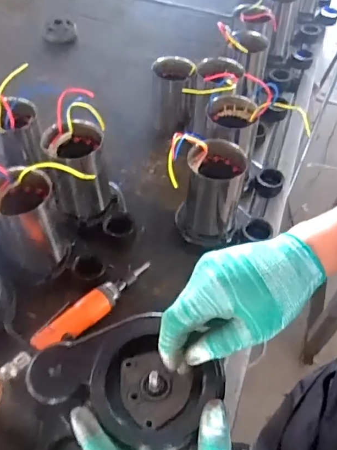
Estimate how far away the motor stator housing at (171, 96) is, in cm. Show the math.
Opposite edges: (168, 55), (168, 137)
Actual size ≈ 17.8 cm
Size in pixels = 137 − 55 = 82 px
Focal length ≈ 430 px
Depth = focal length × actual size / size in pixels = 430 × 17.8 / 82 = 93.3 cm
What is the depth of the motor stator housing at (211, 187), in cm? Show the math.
Opposite edges: (222, 139), (201, 247)
Actual size ≈ 18.6 cm
Size in pixels = √((222 − 201)² + (247 − 139)²) = 110 px
Depth = focal length × actual size / size in pixels = 430 × 18.6 / 110 = 72.7 cm
